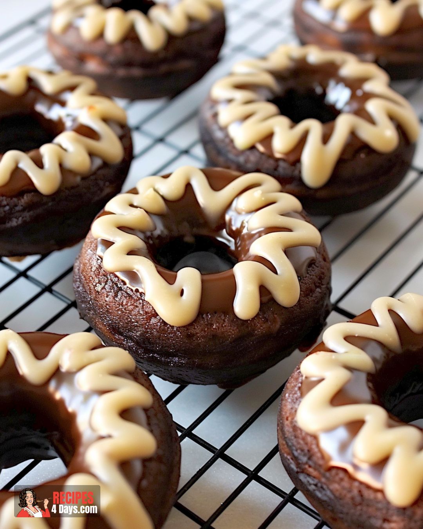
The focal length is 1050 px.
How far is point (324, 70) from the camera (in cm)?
41.5
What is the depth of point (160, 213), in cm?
34.8
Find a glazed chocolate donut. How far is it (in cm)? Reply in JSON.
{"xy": [205, 276], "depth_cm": 32.4}
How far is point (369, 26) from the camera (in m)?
0.44
